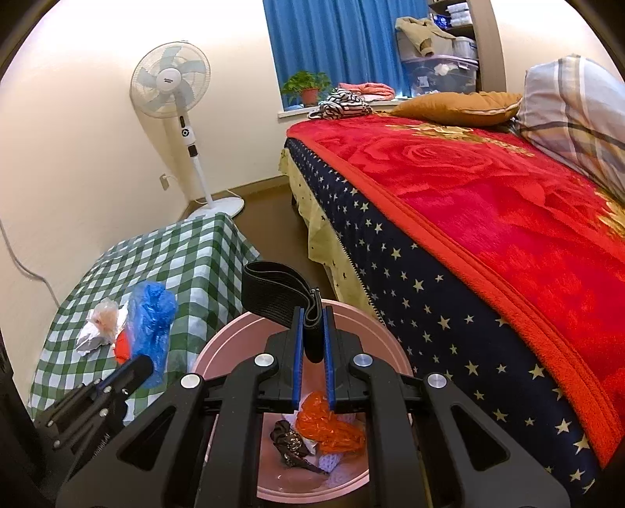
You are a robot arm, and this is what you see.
1. Which one is deeper in the image, the white standing fan at (172, 82) or the pink bin at (234, 336)?
A. the white standing fan
B. the pink bin
A. the white standing fan
2. camera to the dark wrapper at (289, 442) distance pls
A. 18 centimetres
B. 34 centimetres
C. 66 centimetres
B. 34 centimetres
3. Which has the lower depth value, the red blanket at (488, 203) or the surface at (209, 88)?
A. the surface at (209, 88)
B. the red blanket at (488, 203)
B. the red blanket at (488, 203)
4. Range to the surface at (251, 257)?
A. 63 centimetres
B. 16 centimetres
C. 25 centimetres
D. 40 centimetres
A. 63 centimetres
5. Depth of the surface at (356, 367) from the viewer?
A. 10 centimetres
B. 21 centimetres
C. 7 centimetres
D. 15 centimetres
C. 7 centimetres
6. What's the as-the-crow-flies distance from the dark wrapper at (289, 442) to the white standing fan at (172, 82)?
A. 142 centimetres
B. 404 centimetres
C. 682 centimetres
D. 240 centimetres
A. 142 centimetres
